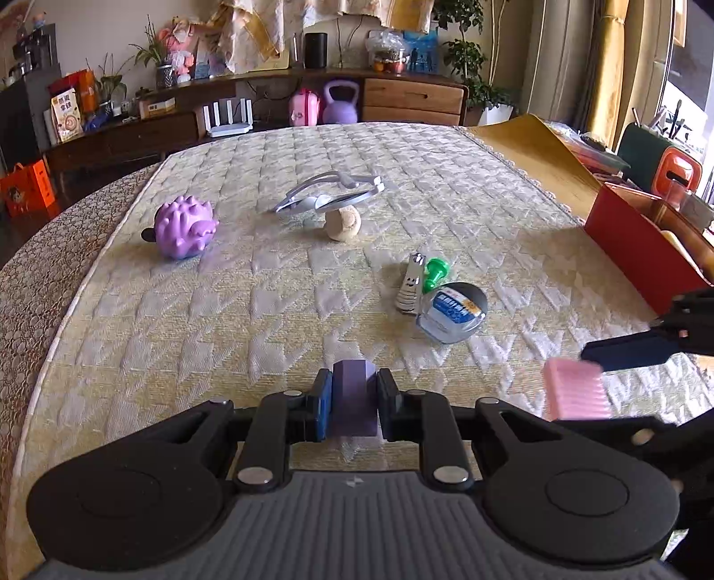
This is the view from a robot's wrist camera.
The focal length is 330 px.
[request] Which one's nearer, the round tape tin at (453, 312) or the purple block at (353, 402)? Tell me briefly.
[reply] Going with the purple block.
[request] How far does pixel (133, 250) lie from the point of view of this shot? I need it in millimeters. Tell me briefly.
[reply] Approximately 256 mm.
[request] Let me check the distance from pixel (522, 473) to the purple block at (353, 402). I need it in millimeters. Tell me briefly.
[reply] About 89 mm apart.
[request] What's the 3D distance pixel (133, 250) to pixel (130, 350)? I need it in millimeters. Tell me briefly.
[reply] Just about 123 mm.
